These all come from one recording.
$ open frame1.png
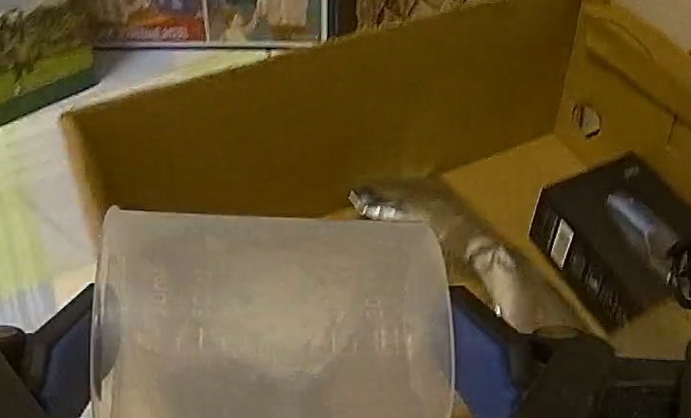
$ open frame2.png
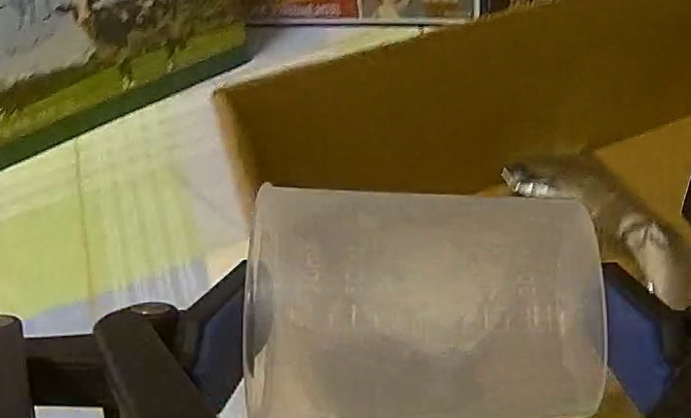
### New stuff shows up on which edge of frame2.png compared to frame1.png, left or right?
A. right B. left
B

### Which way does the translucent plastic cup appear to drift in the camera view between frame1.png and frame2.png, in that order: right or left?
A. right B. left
A

